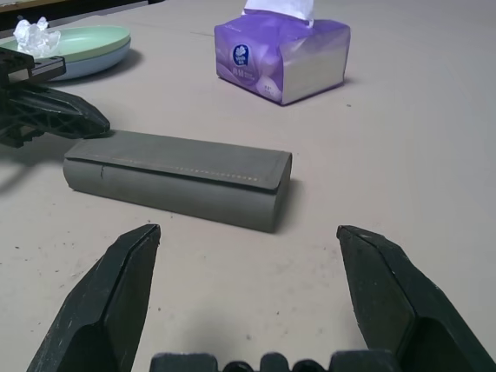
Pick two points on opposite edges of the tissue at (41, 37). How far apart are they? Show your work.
Physical size ~ 5.7 cm
Edges: (16, 40), (60, 35)
Size in pixels = sqrt((60 - 16)**2 + (40 - 35)**2) = 44 px
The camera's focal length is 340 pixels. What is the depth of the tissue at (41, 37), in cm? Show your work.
Depth = focal length * physical size / size in pixels = 340 * 5.7 / 44 = 44.0 cm
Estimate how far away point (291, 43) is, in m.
0.325
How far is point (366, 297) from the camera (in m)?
0.102
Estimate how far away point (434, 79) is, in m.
0.395
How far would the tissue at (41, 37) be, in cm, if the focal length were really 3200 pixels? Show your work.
Depth = focal length * physical size / size in pixels = 3200 * 5.7 / 44 = 414.5 cm
